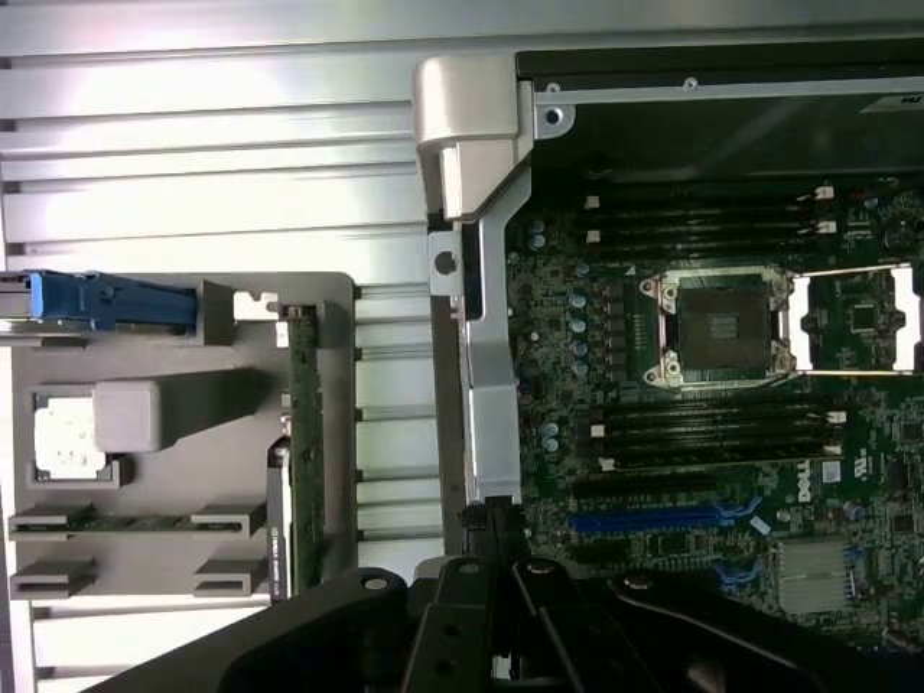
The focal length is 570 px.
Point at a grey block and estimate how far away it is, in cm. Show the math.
Location: (46, 578)
Opposite edges: (52, 560), (53, 598)
Span in the image = sqrt((53 - 52)^2 + (598 - 560)^2) = 38 px
True span ≈ 2.4 cm
Distance = focal length * true span / span in the image = 570 * 2.4 / 38 = 36.0 cm
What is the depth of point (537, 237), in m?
0.343
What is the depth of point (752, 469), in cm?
35.5
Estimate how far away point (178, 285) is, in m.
0.320
